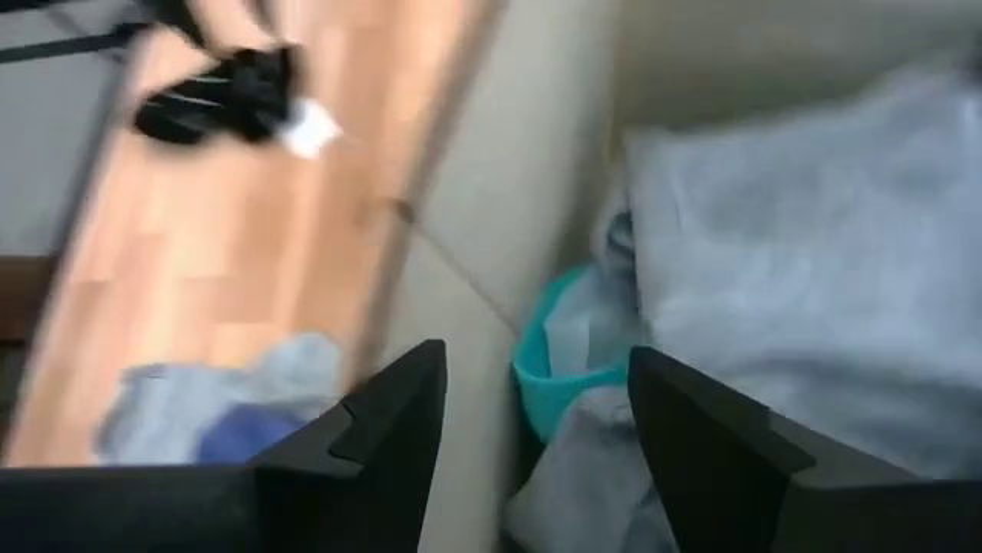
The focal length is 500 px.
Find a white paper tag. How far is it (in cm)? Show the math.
Pixel: (312, 129)
Edge pixels: (287, 145), (325, 109)
Size in the image = sqrt((325 - 287)^2 + (145 - 109)^2) = 52 px
True size: about 4.0 cm
Depth = focal length * true size / size in the image = 500 * 4.0 / 52 = 38.5 cm
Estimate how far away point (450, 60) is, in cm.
37.9
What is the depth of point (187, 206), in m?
0.375
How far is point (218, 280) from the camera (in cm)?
34.5
